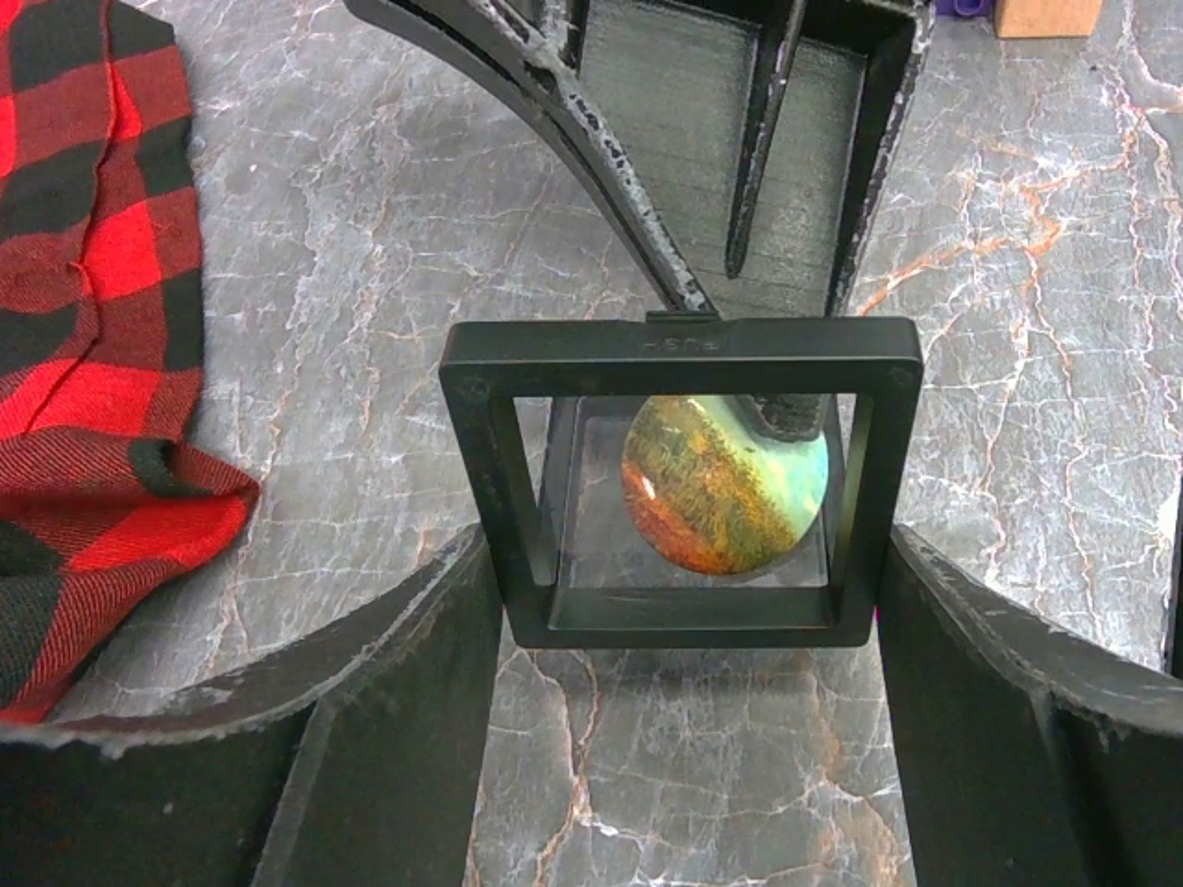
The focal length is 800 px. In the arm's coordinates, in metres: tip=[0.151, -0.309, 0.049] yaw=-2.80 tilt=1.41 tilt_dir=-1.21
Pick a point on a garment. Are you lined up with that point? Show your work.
Garment: pixel (71, 507)
Spot straight below the gripper: (700, 555)
Offset right in the picture ≈ -0.155 m
Offset up in the picture ≈ 0.026 m
Picture right, in the arm's axes = (cos(yaw), sin(yaw)) = (cos(-2.80), sin(-2.80)) = (-0.942, -0.335)
Picture up, in the arm's axes = (-sin(yaw), cos(yaw)) = (0.335, -0.942)
Move = offset right × picture right + offset up × picture up = -0.155 × (-0.942, -0.335) + 0.026 × (0.335, -0.942) = (0.155, 0.027) m
New position = tip + move = (0.151, -0.309) + (0.155, 0.027) = (0.306, -0.282) m
Length of the move = √(0.155² + 0.027²) = 0.157 m
Lined up (within 0.02 m)? 0.157 ≥ 0.02, so no
